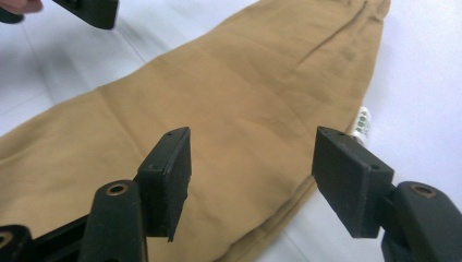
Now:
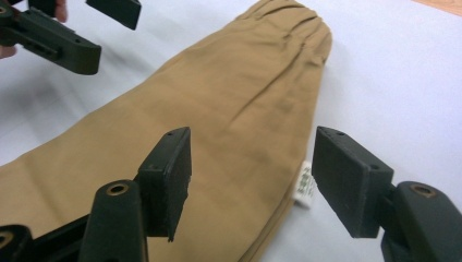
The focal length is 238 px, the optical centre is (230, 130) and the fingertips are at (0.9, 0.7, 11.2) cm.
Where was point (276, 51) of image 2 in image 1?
[340, 7]
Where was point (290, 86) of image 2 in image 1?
[353, 38]
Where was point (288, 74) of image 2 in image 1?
[351, 27]
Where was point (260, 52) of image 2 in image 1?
[325, 7]
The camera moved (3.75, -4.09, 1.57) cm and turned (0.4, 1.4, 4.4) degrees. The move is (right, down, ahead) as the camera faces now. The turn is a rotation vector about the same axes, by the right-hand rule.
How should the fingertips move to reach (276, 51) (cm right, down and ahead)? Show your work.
In image 1: (340, 7)
Lens distortion: small
Corrected for the turn = (340, 7) rotated by (-0.4, -1.4, -4.4) degrees = (323, 3)
Disparity in y = 3 - 51 = -48 px
Pixels from centre = 3 - 130 = -127 px
Depth = (focal length * move down - pixels from centre * move ahead) / disparity = (238 * (-4.09) - (-127) * 1.57) / (-48) = (-973.42 - (-199.39)) / (-48) = -774.03 / (-48) = 16.1 cm
Right of the camera = (x - centre x) * depth / focal length = (276 - 230) * 16.1 / 238 = 3.1 cm
Down from the camera = (y - centre y) * depth / focal length = (51 - 130) * 16.1 / 238 = -5.3 cm
Offset = (right, down, depth) - fingertips = (3.1, -5.3, 16.1) - (0.9, 0.7, 11.2) = (2.2, -6.0, 4.9) cm
Would closing now pinch that exact spot? no
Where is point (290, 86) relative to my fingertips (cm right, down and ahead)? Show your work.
In image 1: (353, 38)
Lens distortion: small
Corrected for the turn = (353, 38) rotated by (-0.4, -1.4, -4.4) degrees = (338, 32)
Disparity in y = 32 - 86 = -54 px
Pixels from centre = 32 - 130 = -98 px
Depth = (focal length * move down - pixels from centre * move ahead) / disparity = (238 * (-4.09) - (-98) * 1.57) / (-54) = (-973.42 - (-153.86)) / (-54) = -819.56 / (-54) = 15.2 cm
Right of the camera = (x - centre x) * depth / focal length = (290 - 230) * 15.2 / 238 = 3.8 cm
Down from the camera = (y - centre y) * depth / focal length = (86 - 130) * 15.2 / 238 = -2.8 cm
Offset = (right, down, depth) - fingertips = (3.8, -2.8, 15.2) - (0.9, 0.7, 11.2) = (2.9, -3.5, 4.0) cm
Would closing now pinch that exact spot? no
